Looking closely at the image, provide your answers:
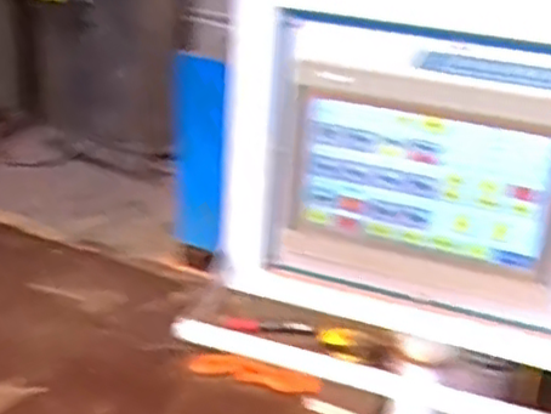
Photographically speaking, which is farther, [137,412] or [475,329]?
[137,412]

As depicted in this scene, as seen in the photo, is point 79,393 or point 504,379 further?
point 79,393

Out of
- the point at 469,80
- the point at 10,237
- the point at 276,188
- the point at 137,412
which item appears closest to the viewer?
the point at 469,80

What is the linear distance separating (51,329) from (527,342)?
2.591ft

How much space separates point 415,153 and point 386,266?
11.6cm

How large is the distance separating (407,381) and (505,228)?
221 millimetres

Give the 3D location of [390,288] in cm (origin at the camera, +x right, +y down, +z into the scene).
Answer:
(11.7, 8.3, 81.9)

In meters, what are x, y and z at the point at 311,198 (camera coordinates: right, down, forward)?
(0.035, -0.008, 0.794)

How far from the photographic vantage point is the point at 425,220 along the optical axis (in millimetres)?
765

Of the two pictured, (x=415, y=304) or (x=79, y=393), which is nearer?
(x=415, y=304)

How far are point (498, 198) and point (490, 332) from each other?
0.486ft

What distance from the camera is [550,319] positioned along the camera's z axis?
2.466ft

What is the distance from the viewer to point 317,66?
0.77 m

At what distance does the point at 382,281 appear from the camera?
815 mm

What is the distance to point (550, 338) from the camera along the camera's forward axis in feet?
2.51

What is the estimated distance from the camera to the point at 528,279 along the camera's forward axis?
741 millimetres

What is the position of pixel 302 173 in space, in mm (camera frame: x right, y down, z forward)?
(27, -33, 792)

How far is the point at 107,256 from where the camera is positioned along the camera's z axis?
5.126 ft

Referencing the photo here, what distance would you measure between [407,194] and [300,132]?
0.385 feet

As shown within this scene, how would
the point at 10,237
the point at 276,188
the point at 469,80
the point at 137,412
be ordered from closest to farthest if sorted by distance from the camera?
the point at 469,80, the point at 276,188, the point at 137,412, the point at 10,237

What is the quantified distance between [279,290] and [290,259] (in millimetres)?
55

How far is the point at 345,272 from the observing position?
0.82 m

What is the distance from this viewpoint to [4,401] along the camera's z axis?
1.08 metres
